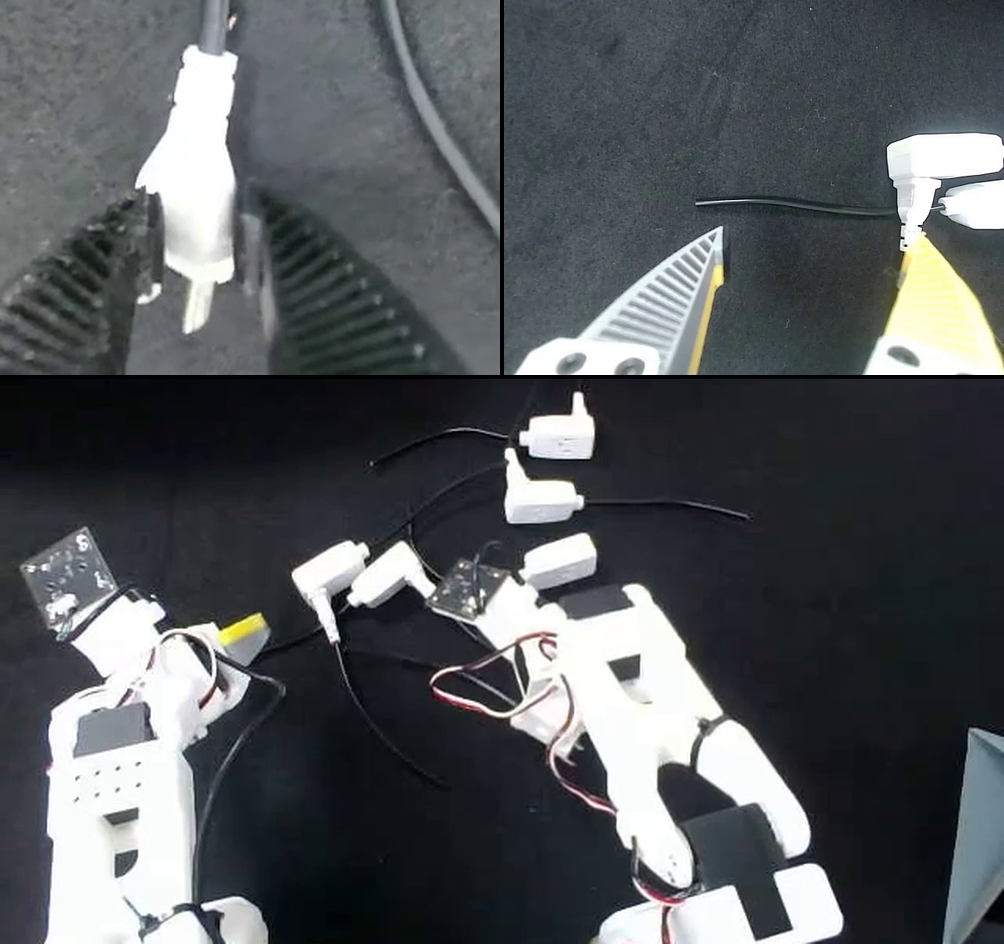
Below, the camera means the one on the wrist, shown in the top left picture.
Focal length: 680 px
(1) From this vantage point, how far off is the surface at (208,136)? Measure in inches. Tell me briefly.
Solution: The camera sees the surface at (208,136) at a depth of 4.7 in.
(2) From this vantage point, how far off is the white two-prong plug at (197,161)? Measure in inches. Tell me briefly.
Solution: The camera sees the white two-prong plug at (197,161) at a depth of 4.7 in.
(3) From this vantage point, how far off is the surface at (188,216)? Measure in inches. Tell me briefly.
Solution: The camera sees the surface at (188,216) at a depth of 4.9 in.
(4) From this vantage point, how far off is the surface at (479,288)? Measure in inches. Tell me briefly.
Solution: The camera sees the surface at (479,288) at a depth of 5.8 in.
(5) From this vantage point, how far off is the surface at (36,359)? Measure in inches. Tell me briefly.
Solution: The camera sees the surface at (36,359) at a depth of 3.5 in.
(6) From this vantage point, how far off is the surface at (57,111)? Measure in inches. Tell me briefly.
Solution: The camera sees the surface at (57,111) at a depth of 4.9 in.
